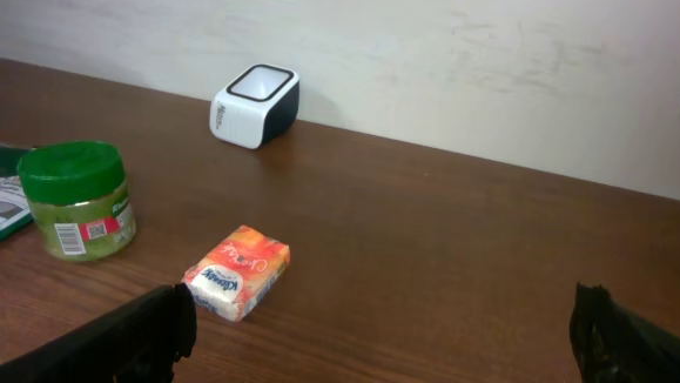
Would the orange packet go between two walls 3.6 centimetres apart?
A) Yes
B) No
B
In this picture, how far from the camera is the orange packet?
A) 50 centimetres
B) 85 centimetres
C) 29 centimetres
C
